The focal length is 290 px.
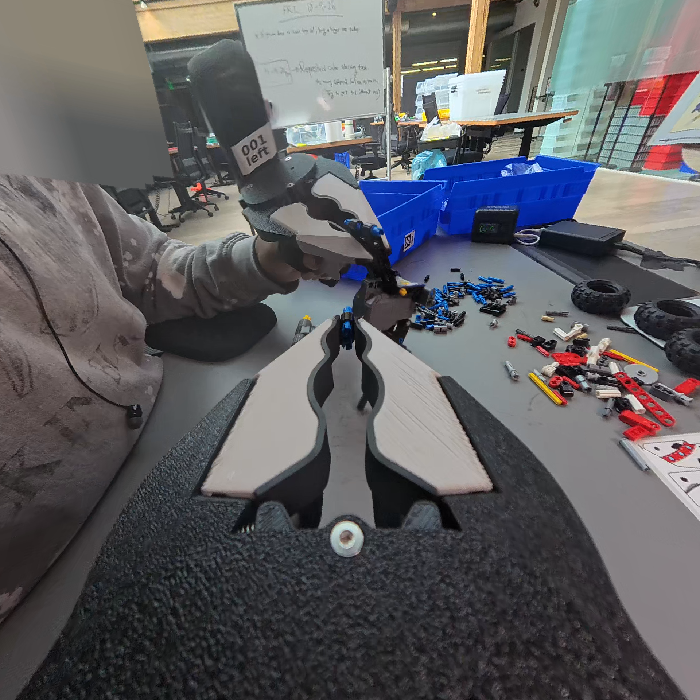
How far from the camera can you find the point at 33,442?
0.195m

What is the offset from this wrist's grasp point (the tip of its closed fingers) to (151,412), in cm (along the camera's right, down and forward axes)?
(-20.7, 8.0, 15.4)

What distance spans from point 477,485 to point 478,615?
0.025m

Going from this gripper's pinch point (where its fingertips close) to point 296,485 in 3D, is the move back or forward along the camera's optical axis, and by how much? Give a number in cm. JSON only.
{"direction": "back", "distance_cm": 8.5}

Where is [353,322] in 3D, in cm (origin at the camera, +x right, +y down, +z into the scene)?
(0.2, -1.3, 13.9)

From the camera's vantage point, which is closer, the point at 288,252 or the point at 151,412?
the point at 288,252

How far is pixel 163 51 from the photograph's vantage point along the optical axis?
4860mm

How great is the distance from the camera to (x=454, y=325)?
368mm

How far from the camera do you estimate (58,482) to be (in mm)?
205

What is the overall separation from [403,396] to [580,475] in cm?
20.7

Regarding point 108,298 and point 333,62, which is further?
point 333,62

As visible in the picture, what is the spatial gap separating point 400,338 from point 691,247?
9.104 feet

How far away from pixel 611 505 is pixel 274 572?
0.801ft

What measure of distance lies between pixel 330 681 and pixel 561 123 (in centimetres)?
667.3

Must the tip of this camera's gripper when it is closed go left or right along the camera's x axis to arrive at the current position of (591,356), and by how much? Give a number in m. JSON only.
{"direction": "right", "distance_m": 0.240}

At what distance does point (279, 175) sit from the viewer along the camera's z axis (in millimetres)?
257

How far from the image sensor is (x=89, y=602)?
0.047 m

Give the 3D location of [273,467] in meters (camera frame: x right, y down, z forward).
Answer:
(-0.018, 0.027, 0.068)

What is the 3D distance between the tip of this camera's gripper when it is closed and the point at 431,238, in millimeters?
557

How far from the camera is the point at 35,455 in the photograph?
19.5 cm

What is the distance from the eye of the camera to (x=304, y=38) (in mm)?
1843

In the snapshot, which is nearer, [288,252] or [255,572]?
[255,572]

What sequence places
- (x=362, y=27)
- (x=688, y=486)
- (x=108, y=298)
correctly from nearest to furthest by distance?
1. (x=688, y=486)
2. (x=108, y=298)
3. (x=362, y=27)

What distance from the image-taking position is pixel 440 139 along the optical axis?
2.553 meters

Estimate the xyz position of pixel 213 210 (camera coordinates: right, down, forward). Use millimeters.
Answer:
(-2102, -2147, 4510)

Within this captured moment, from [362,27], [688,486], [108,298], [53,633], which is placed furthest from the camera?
[362,27]

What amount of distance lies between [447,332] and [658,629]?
0.270 m
